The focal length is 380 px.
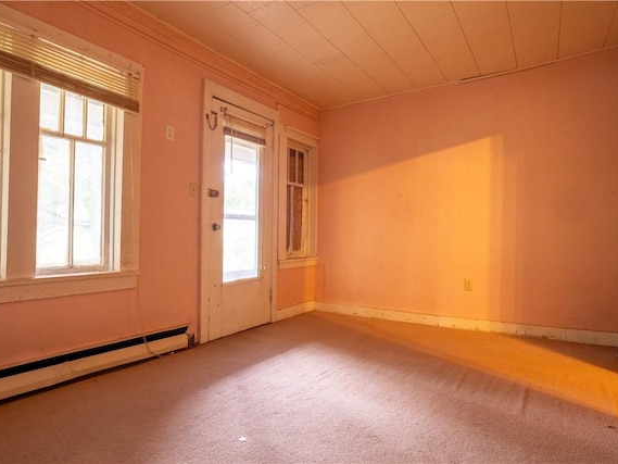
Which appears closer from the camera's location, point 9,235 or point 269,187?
point 9,235

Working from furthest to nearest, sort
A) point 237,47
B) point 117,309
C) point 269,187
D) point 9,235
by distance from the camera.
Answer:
point 269,187
point 237,47
point 117,309
point 9,235

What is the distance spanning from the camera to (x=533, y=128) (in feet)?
11.4

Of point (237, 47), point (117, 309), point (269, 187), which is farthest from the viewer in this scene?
point (269, 187)

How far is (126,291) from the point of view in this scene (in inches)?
100

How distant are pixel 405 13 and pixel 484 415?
2.54 m

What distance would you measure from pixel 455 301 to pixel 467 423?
2082mm

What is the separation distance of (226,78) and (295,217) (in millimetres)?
1722

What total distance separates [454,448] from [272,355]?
150cm

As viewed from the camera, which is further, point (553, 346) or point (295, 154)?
point (295, 154)

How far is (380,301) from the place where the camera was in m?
4.21

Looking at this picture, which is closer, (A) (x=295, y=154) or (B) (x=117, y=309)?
(B) (x=117, y=309)

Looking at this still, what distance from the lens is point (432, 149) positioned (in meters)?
3.94

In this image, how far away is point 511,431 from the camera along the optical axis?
177 cm

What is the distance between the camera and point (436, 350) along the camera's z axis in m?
3.03

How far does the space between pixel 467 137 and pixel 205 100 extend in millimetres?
2518

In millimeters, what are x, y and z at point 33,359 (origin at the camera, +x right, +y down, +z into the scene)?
(-1558, 718, 2082)

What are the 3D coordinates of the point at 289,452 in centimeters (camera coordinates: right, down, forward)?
(-8, 92, 157)

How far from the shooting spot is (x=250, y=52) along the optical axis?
3175mm

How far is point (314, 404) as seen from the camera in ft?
6.64

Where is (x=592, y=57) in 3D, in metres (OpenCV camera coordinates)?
(2.40, -1.48, 3.26)

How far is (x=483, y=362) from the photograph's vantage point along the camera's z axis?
2.75 metres

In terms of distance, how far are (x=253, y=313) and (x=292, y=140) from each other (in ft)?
6.42
